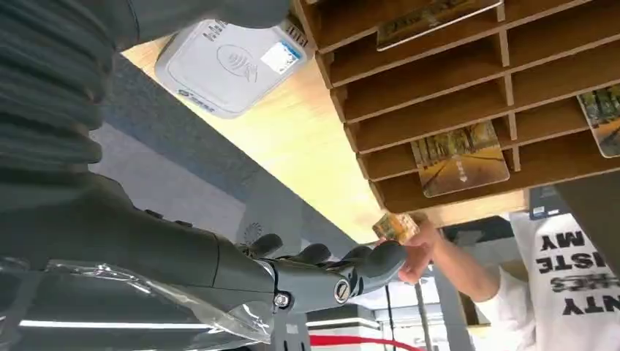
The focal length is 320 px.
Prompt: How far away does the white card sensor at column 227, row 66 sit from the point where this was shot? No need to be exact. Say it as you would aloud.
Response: twenty-six centimetres

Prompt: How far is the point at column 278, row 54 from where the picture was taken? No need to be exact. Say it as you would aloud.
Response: twenty-five centimetres

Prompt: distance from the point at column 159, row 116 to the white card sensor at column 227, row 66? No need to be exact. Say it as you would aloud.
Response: one hundred thirty-three centimetres

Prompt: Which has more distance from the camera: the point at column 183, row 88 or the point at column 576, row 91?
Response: the point at column 183, row 88

